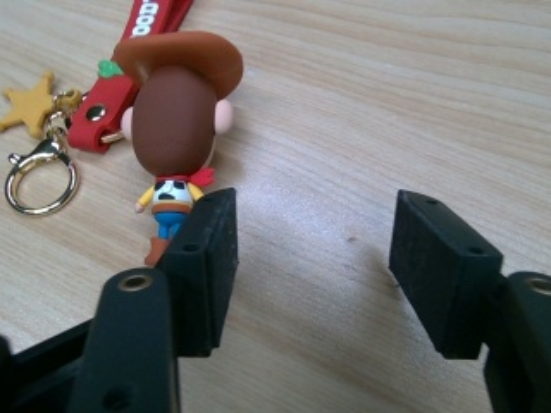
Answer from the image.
The spot at [248, 386] vs the spot at [43, 124], which is nearer the lens? Answer in a sentence. For the spot at [248, 386] versus the spot at [43, 124], closer to the camera is the spot at [248, 386].
For this image, determine the depth of the spot at [18, 114]. Answer in a sentence. The distance between the lens and the spot at [18, 114] is 138 mm.
Out of the spot at [83, 224] and the spot at [386, 394], which is closer in? Answer in a sentence. Measured from the camera, the closer of the spot at [83, 224] and the spot at [386, 394] is the spot at [386, 394].
Camera-to-spot at [245, 164] range? Answer in a sentence. The distance from the camera to the spot at [245, 164] is 129 mm.
